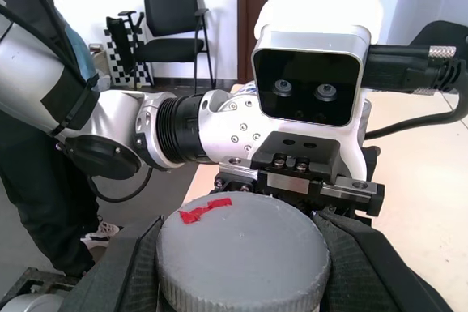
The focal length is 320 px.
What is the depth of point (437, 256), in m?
0.303
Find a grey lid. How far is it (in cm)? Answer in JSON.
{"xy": [244, 269], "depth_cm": 7.8}
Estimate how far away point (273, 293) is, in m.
0.072
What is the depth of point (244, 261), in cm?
8.0
